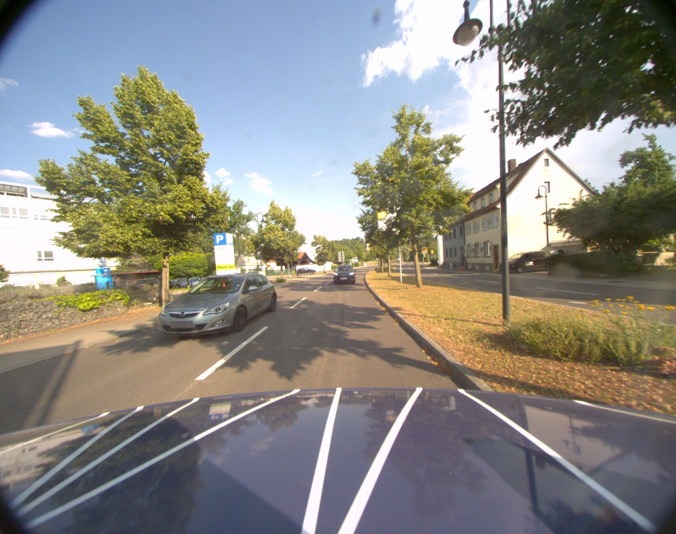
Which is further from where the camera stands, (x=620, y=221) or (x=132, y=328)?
(x=620, y=221)

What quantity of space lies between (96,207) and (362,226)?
19658 mm

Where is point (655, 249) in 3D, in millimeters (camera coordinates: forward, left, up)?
(17114, -22774, 1474)

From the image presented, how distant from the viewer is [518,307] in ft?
24.4

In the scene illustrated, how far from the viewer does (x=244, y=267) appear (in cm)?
7448

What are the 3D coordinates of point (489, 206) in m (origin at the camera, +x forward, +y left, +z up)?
(27.14, -17.19, 7.26)

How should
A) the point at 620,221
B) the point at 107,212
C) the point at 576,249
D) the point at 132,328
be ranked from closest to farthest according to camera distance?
the point at 132,328, the point at 107,212, the point at 620,221, the point at 576,249

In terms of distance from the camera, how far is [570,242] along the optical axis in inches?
840

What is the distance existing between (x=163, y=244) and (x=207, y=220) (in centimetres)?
298

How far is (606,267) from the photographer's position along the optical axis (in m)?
14.3

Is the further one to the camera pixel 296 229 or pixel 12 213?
pixel 12 213

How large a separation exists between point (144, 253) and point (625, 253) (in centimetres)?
2757

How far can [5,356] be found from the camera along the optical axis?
4.95 m

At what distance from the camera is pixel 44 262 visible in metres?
40.9

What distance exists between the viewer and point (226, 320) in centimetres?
546

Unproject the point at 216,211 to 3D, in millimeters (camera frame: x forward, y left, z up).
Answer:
(10856, 5596, 2651)

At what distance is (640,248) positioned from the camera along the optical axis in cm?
1600

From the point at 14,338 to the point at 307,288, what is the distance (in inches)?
537

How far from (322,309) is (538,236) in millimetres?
25478

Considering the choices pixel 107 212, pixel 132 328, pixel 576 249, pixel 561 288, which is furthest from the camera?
pixel 576 249

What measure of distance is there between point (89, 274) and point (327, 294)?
56432mm

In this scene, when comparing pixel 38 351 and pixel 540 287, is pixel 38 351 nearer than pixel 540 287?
Yes

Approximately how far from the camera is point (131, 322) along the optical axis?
26.5 feet
